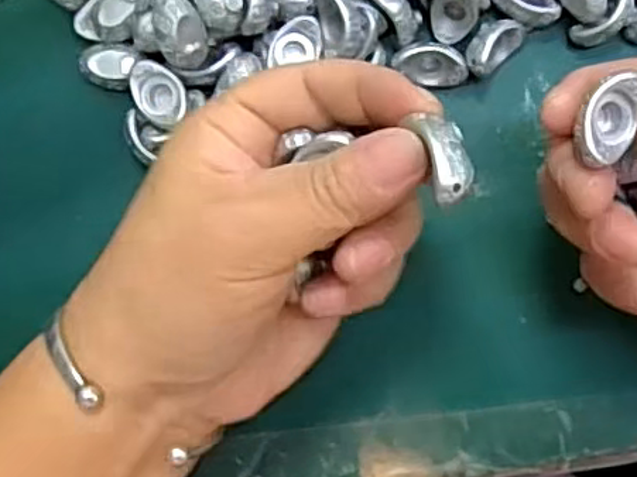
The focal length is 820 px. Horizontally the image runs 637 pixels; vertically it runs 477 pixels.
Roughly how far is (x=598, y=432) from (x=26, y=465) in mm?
187

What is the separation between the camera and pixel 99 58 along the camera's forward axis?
11.39 inches

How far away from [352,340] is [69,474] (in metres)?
0.108

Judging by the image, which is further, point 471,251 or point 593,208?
point 471,251

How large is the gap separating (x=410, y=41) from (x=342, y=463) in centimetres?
15.1

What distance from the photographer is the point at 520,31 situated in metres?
0.288

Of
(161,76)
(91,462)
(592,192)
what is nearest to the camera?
(592,192)

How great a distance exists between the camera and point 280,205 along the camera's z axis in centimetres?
20.7

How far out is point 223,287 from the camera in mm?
207

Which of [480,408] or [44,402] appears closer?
[44,402]

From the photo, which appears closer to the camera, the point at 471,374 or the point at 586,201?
the point at 586,201

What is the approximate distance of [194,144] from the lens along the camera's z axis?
0.228 metres

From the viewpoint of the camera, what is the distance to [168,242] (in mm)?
209

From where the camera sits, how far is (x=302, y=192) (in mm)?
207

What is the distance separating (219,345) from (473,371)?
0.119 meters

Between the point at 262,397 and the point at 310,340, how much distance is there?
2.1cm

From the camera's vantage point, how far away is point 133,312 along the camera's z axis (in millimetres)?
215

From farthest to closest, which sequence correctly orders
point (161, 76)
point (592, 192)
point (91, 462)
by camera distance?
point (161, 76), point (91, 462), point (592, 192)

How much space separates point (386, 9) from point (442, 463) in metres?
0.161

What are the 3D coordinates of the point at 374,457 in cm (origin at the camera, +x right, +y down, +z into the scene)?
(2.1, 7.7, 29.8)

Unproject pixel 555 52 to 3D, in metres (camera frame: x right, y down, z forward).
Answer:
(0.090, -0.070, 0.298)

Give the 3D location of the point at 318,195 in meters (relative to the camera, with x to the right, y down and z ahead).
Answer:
(0.000, -0.011, 0.208)

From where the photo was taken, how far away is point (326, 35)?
0.281 m
